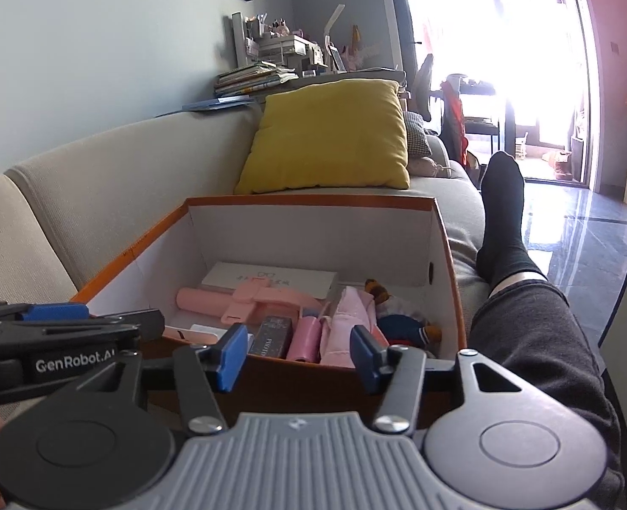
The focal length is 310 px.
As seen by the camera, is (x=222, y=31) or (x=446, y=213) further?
(x=222, y=31)

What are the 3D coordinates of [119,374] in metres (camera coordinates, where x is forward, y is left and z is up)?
(0.078, 0.057, -0.035)

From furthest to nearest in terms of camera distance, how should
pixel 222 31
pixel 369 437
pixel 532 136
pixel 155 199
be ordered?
pixel 532 136, pixel 222 31, pixel 155 199, pixel 369 437

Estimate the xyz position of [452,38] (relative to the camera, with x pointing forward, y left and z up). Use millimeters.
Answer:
(1767, -1020, 1565)

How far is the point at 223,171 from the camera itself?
769mm

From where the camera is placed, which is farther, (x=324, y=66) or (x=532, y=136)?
(x=532, y=136)

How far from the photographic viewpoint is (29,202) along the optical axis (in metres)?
0.328

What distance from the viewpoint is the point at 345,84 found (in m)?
0.850

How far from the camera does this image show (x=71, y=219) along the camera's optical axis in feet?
1.262

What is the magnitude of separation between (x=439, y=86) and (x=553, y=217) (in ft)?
3.484

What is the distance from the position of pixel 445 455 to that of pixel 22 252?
491 mm

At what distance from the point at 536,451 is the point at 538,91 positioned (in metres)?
3.067

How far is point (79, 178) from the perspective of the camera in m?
0.416

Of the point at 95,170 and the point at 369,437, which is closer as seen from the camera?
the point at 369,437

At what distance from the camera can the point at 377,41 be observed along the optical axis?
180.6 cm

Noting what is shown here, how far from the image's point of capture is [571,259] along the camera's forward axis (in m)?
1.217

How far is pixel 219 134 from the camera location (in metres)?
0.796

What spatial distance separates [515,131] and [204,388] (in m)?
2.487

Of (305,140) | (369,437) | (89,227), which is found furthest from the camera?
(305,140)

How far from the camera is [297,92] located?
2.976ft

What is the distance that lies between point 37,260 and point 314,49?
164.6 cm

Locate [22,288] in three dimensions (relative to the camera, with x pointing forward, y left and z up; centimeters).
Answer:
(29.0, 38.1, -4.1)

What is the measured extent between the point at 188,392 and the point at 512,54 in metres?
2.640
